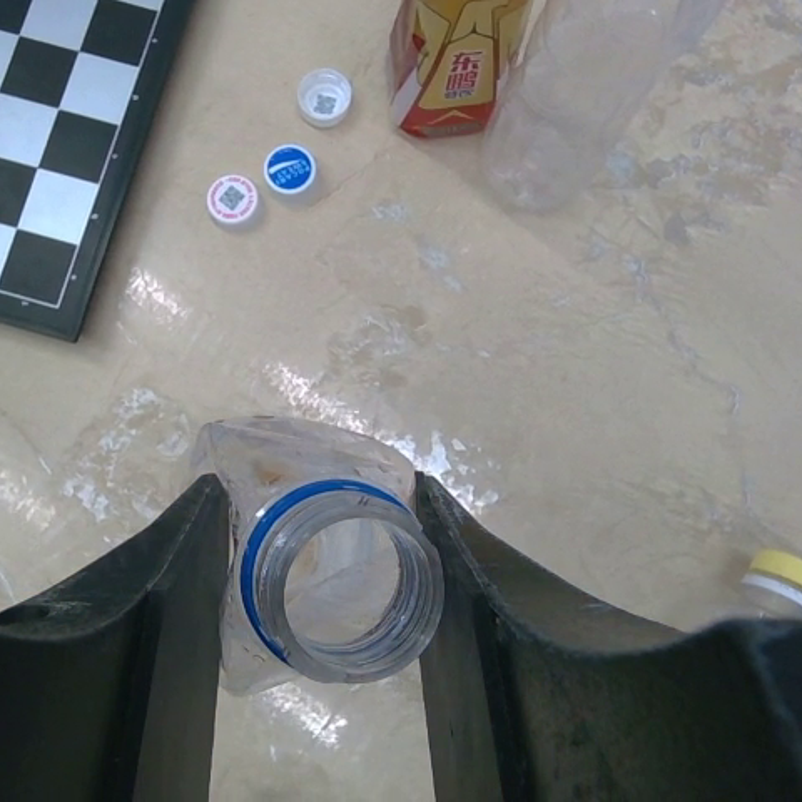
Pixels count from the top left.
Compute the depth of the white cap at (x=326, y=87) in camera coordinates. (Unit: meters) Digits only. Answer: 0.372
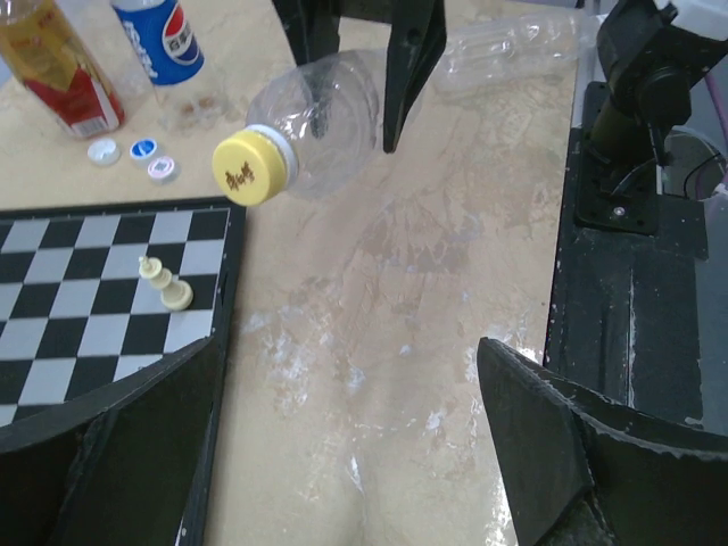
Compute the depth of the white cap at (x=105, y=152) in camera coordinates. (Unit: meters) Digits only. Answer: 0.481
